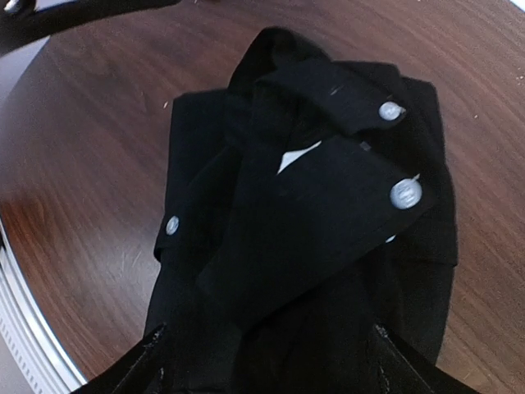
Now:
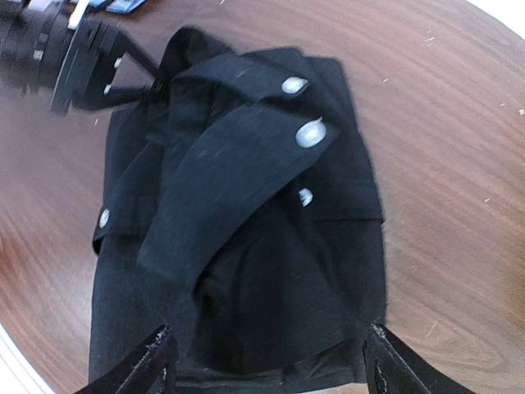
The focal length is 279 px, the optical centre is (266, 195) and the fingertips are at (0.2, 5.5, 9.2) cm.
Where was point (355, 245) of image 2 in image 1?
[426, 287]
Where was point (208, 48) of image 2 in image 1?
[298, 50]
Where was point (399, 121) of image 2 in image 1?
[483, 162]
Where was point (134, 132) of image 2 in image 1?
[209, 125]
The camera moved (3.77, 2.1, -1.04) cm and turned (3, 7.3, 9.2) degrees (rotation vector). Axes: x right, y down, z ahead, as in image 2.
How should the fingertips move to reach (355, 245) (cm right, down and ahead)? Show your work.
Same point in image 1: (426, 287)
Lens distortion: too large to triangulate
Depth by eye ≈ 17.7 cm
Right of the camera ≈ 5.9 cm
Down from the camera ≈ 3.4 cm
From the fingertips = (right, down, depth) - fingertips = (5.9, 3.4, 17.7) - (0.2, 5.5, 9.2) = (5.7, -2.1, 8.5) cm
Is that point where the fingertips would close? no
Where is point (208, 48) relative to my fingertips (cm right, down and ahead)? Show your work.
Same point in image 1: (298, 50)
Lens distortion: too large to triangulate
Depth by eye ≈ 20.6 cm
Right of the camera ≈ -4.8 cm
Down from the camera ≈ -12.2 cm
From the fingertips = (right, down, depth) - fingertips = (-4.8, -12.2, 20.6) - (0.2, 5.5, 9.2) = (-5.0, -17.7, 11.4) cm
Is that point where the fingertips would close? no
